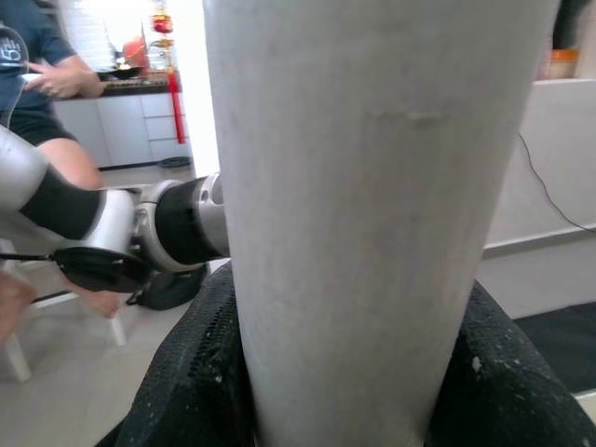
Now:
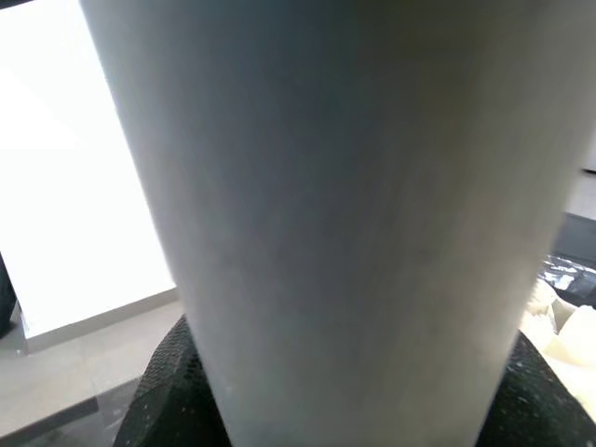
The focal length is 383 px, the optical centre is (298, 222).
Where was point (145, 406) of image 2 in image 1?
on the gripper
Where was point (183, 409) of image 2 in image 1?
on the gripper
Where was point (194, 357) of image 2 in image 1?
on the gripper
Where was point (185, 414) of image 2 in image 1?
on the gripper
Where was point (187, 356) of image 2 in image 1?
on the gripper
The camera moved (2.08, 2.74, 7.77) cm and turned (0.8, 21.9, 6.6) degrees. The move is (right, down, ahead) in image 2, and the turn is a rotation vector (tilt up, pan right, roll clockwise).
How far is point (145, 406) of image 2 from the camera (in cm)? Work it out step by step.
Same point in image 1: it moves with the camera, so can't triangulate
Depth: about 6.1 cm
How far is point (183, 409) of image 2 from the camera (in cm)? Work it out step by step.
Same point in image 1: it moves with the camera, so can't triangulate
Depth: about 6.1 cm
